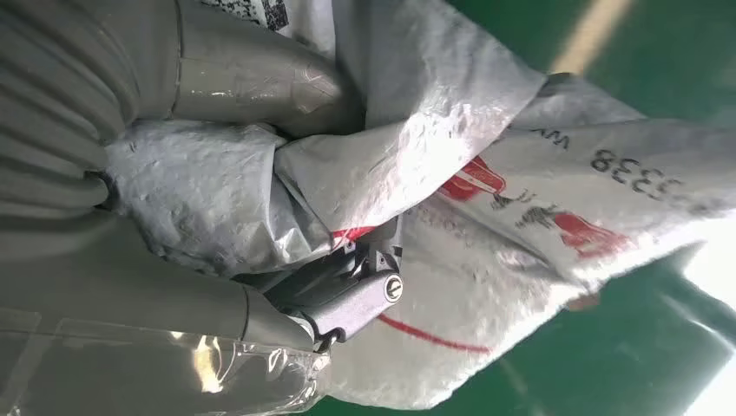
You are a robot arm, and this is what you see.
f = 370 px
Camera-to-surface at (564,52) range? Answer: approx. 7.4 inches
